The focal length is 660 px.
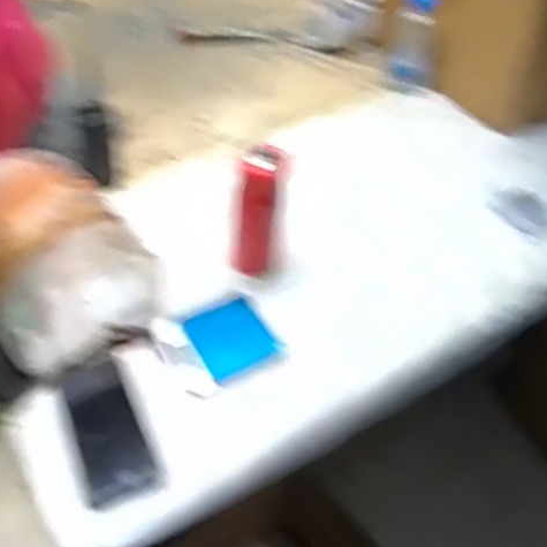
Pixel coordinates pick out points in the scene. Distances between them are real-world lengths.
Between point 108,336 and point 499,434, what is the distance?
1.05 metres

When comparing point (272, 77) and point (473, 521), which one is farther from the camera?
point (473, 521)

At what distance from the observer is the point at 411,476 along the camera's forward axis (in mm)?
1528

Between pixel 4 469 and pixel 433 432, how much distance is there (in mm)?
1088

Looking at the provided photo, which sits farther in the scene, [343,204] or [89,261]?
[343,204]

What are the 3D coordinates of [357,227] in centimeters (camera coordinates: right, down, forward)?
(12.5, -7.0, 98.4)

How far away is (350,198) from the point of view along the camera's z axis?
1.02m

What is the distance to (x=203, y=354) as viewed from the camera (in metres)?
0.78

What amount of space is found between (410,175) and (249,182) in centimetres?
36.9

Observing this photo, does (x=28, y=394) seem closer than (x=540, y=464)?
Yes

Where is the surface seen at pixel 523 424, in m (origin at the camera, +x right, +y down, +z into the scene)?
(0.549, 0.327, 1.503)

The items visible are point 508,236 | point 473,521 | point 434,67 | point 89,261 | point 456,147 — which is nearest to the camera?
point 89,261

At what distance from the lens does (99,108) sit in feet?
2.90

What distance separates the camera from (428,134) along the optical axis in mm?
1115

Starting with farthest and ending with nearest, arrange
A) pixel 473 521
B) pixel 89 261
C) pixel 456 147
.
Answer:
pixel 473 521 > pixel 456 147 > pixel 89 261

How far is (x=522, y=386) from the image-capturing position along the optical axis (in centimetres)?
151.9

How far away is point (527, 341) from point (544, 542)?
0.41m

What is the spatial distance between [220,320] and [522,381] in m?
0.96

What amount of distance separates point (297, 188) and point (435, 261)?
0.24 m

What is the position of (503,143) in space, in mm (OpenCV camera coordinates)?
(387, -220, 1100)

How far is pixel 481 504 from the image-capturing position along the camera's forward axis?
57.81 inches

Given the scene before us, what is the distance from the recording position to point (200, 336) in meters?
0.80

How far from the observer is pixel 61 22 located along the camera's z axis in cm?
124.7
